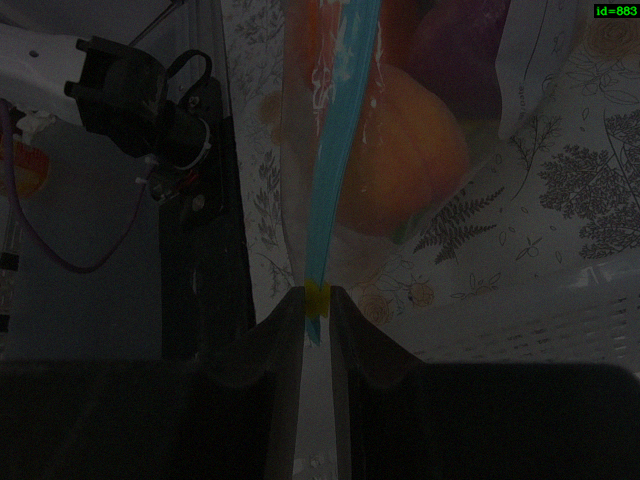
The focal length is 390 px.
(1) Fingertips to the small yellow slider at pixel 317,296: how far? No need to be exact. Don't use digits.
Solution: Three millimetres
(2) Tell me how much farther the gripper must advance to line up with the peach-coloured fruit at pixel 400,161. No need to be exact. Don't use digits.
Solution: Forty-three millimetres
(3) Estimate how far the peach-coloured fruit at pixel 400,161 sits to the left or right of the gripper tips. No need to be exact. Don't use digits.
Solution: Right by thirty-three millimetres
